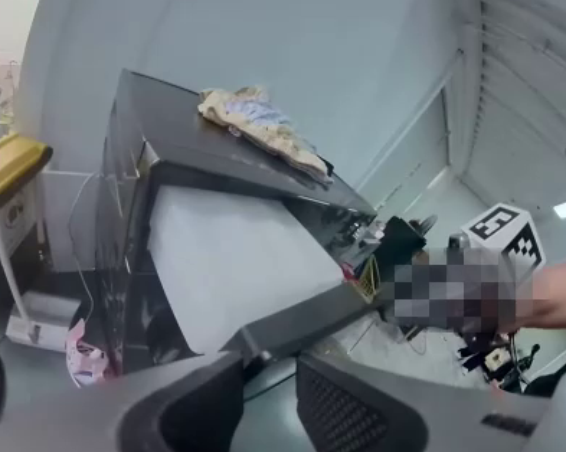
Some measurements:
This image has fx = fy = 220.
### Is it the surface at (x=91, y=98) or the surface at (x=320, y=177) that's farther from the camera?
the surface at (x=91, y=98)

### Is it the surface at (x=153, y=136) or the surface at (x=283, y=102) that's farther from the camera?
the surface at (x=283, y=102)

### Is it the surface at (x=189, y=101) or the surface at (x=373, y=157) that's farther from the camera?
the surface at (x=373, y=157)

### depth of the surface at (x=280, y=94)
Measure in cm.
96.8 cm

